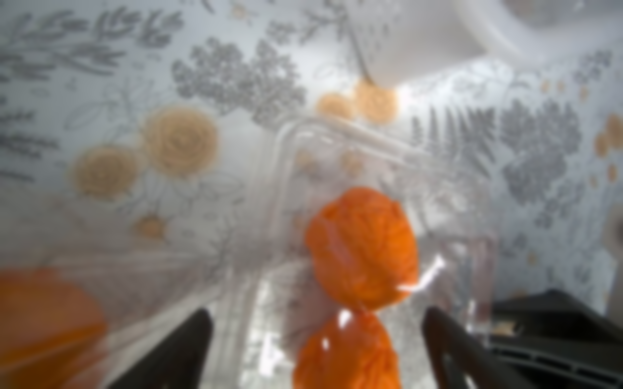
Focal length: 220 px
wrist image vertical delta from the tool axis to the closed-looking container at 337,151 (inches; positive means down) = -1.6
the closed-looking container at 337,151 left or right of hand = right
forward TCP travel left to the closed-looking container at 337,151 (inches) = 3.9
